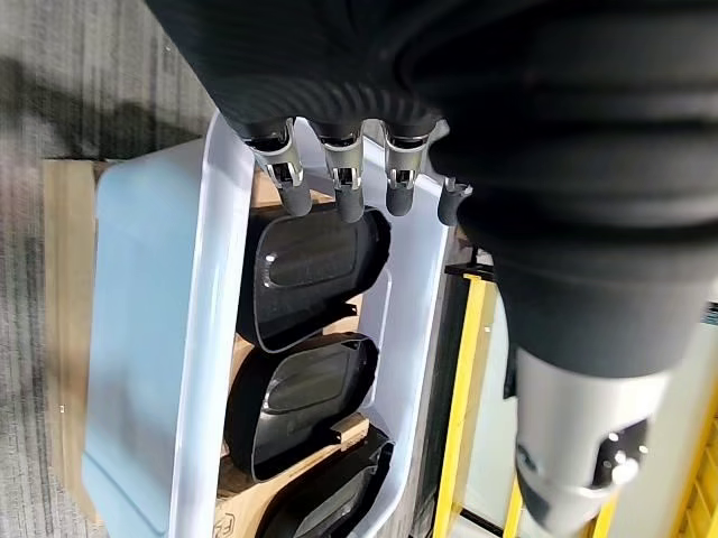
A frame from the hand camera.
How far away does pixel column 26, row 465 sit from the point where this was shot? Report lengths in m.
0.493 metres

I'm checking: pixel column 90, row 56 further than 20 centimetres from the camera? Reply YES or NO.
YES

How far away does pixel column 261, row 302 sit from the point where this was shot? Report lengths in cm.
32.5 centimetres

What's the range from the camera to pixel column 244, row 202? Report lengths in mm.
238 millimetres

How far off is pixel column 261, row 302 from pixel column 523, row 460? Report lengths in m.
0.284 metres

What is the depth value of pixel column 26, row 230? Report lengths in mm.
440 millimetres

